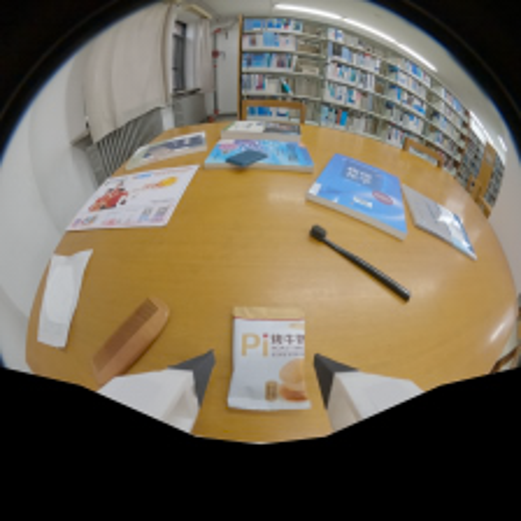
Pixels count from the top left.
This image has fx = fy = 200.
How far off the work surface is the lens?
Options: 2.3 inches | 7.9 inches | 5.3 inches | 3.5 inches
7.9 inches
